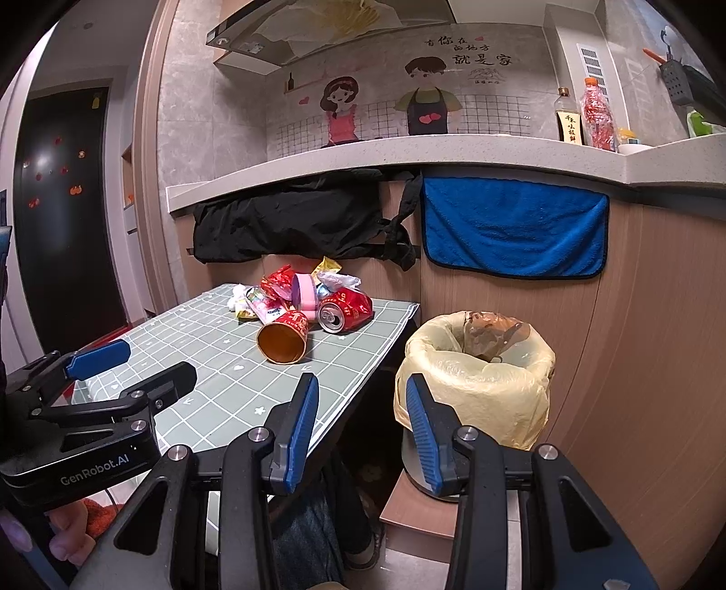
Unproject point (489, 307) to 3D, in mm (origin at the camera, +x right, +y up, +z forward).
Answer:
(246, 2, 498)

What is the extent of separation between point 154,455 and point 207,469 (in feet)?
0.122

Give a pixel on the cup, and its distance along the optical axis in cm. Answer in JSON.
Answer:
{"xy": [284, 338], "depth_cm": 39.7}

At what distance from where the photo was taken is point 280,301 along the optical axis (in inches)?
20.90

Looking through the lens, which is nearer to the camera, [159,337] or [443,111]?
[159,337]

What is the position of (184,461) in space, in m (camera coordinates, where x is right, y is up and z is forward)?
(-0.052, -0.045, 0.061)

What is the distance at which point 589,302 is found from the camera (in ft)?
1.296

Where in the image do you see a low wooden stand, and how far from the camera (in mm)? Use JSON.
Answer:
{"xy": [422, 506], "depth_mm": 417}

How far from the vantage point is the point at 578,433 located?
438 millimetres

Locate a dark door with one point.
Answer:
[68,208]

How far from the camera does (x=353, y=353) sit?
0.414m

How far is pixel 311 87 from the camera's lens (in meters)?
1.004

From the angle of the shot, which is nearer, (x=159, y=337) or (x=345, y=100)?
(x=159, y=337)

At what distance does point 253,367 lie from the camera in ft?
1.265

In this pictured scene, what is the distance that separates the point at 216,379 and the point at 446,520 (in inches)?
18.20

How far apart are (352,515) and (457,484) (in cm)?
47.3

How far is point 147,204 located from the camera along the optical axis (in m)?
0.755

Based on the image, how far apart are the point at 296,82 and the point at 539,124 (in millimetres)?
1112

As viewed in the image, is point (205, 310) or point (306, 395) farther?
point (205, 310)

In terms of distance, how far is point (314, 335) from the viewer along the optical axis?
47.2 cm
